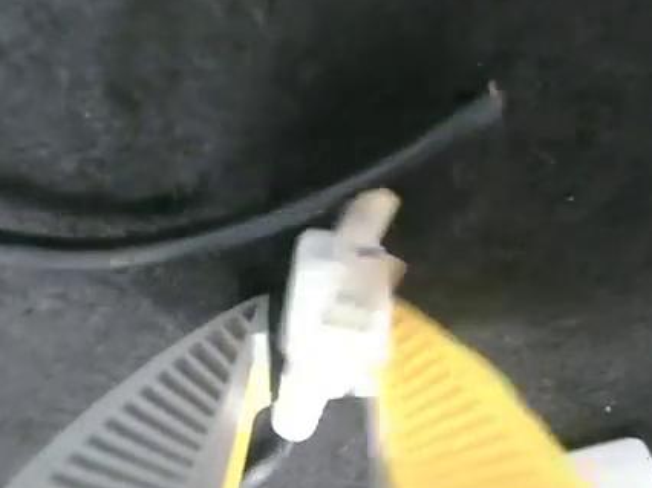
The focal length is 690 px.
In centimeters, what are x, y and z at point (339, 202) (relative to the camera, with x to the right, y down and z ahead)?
(0.2, -0.6, 10.6)

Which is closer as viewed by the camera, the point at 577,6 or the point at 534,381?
the point at 577,6

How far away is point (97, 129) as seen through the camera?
9.4 centimetres

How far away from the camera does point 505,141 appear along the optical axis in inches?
4.06

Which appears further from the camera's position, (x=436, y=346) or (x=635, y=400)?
(x=635, y=400)

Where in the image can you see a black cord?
(195, 234)

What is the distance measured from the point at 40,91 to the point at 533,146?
70 mm

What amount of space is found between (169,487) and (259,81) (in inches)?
2.05

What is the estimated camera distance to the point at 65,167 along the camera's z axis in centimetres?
9.7

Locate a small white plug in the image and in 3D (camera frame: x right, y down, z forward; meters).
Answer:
(340, 283), at (0.002, 0.006, 0.105)

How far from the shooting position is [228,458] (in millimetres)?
97

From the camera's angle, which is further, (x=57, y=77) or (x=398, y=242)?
(x=398, y=242)

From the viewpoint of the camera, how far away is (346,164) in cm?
10.2

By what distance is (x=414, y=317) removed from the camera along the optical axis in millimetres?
114

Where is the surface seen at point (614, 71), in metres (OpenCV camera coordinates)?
(0.041, -0.024, 0.098)

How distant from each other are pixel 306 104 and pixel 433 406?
0.05 meters

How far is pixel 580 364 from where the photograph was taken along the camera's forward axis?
13.4 cm

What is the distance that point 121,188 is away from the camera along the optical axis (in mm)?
100

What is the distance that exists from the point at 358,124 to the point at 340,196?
0.01 metres
